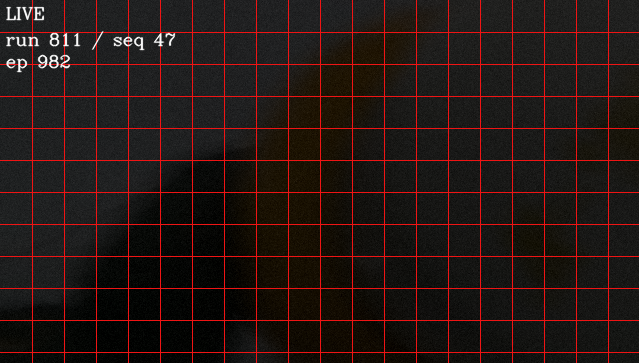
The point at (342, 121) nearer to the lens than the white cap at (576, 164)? No
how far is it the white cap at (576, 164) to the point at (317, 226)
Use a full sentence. distance from the white cap at (576, 164) to the point at (317, 226) is roughly 3.7cm
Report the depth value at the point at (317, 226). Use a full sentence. Relative to the camera, the point at (317, 226) sits at a depth of 7.9cm.
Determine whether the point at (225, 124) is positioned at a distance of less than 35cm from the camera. Yes
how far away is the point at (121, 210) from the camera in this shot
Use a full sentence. The estimated depth of the point at (121, 210) from the camera is 21.5cm.
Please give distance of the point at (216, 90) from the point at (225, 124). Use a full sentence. Going straight from the point at (216, 90) to the point at (225, 124) covers 1.1cm.
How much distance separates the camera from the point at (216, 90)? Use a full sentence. The range from the camera to the point at (216, 90) is 21.9cm.
